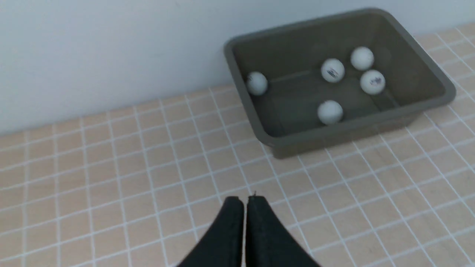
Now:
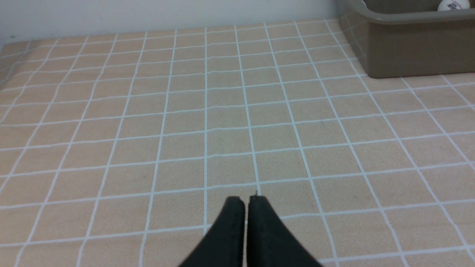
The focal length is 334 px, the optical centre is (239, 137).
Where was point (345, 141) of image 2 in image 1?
hidden
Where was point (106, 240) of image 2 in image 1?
out of view
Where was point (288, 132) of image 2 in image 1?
hidden
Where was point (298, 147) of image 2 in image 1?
hidden
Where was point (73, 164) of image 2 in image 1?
out of view
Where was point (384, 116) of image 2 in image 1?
[286, 200]
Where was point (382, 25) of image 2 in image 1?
[276, 142]
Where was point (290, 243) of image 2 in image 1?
on the gripper
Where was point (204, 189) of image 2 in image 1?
out of view
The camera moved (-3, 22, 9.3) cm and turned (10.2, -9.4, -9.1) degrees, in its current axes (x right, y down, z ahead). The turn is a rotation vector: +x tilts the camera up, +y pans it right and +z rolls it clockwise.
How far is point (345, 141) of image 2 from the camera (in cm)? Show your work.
Same point in image 1: hidden, so can't triangulate
Estimated depth ≈ 34.3 cm
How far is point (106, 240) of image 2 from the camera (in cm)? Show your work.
Same point in image 1: out of view, so can't triangulate
Estimated depth ≈ 27.3 cm
